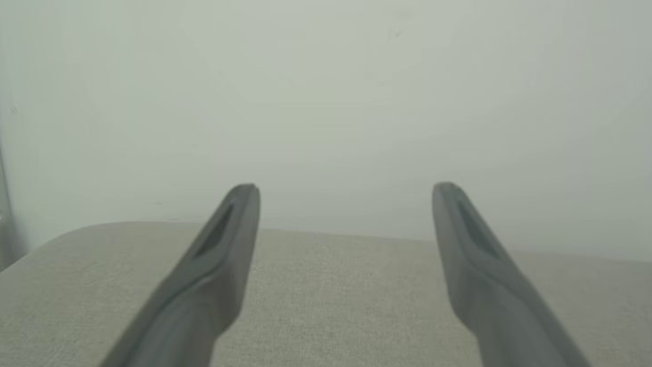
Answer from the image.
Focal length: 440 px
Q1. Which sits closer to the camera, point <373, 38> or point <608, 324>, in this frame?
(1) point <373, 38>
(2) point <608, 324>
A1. 2

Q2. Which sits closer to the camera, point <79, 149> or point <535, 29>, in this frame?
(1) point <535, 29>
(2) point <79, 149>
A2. 1

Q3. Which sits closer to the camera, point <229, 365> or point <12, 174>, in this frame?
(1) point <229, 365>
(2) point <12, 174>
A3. 1

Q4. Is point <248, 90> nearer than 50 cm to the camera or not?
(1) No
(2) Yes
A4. 1

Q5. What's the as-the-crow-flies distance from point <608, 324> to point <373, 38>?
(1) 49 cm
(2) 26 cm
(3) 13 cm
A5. 1

